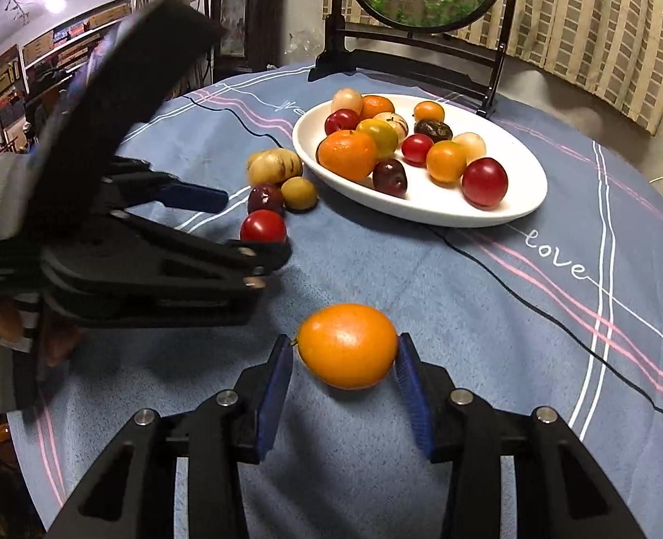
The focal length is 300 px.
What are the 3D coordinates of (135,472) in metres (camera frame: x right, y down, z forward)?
(-0.045, 0.045, 0.043)

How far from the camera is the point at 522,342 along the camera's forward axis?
0.482 feet

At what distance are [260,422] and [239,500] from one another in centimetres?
2.5

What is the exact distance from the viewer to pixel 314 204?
0.761 feet

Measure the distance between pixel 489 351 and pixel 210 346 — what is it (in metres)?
0.157

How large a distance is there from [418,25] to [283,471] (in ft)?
2.008

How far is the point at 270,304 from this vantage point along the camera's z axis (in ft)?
0.563

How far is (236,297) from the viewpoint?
4.35 inches

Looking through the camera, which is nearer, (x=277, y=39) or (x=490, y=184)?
(x=490, y=184)

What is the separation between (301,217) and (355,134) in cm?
7.5

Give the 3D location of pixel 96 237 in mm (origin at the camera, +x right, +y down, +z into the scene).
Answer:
(-73, -10, 70)

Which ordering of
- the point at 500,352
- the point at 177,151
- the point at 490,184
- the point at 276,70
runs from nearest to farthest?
1. the point at 500,352
2. the point at 490,184
3. the point at 177,151
4. the point at 276,70

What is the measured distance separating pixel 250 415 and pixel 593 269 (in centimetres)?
27.2

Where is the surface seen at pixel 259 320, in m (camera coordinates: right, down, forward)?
(-0.042, 0.029, 0.164)

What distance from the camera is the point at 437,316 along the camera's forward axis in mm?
162

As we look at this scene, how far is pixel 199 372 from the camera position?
0.140m

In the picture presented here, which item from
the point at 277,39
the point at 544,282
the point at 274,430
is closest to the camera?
the point at 274,430

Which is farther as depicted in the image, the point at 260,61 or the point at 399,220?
the point at 260,61

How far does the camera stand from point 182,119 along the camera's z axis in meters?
0.367

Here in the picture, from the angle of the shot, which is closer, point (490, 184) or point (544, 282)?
point (544, 282)

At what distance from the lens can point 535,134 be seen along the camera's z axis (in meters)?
0.353

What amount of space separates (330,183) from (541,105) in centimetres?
105.3

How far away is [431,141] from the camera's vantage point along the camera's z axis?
0.249 metres
